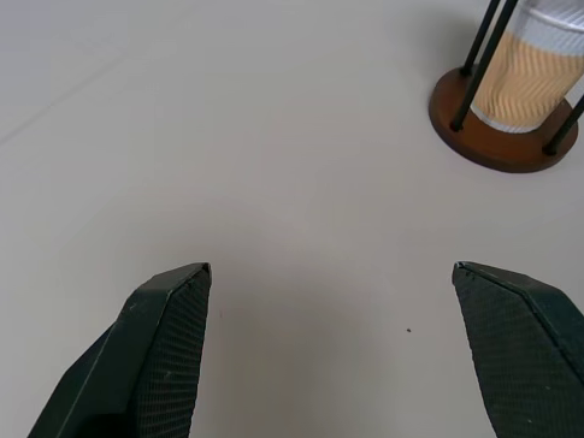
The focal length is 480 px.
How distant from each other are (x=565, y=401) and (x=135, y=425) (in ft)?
0.19

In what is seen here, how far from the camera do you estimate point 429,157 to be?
1.063 ft

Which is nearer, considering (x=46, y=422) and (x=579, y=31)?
(x=46, y=422)

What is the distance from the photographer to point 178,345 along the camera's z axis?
0.249 feet

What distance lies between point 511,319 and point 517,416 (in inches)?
0.61

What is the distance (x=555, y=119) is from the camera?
0.33m

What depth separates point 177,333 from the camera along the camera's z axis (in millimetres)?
76

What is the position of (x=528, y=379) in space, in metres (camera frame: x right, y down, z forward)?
(0.036, 0.025, 0.071)

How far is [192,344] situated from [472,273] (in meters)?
0.06

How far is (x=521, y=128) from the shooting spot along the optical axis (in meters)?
0.31

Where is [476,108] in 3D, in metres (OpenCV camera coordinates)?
(0.124, -0.074, 0.324)

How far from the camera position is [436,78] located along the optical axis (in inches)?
14.62

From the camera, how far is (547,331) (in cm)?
6.9

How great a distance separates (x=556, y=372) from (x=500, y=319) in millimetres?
17

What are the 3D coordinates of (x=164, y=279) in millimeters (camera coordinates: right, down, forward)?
(-23, 11, 85)

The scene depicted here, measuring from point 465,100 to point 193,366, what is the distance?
27.6cm

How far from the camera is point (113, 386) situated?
0.06 meters

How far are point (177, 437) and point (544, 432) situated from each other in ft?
0.18

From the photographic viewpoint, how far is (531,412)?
0.07 metres
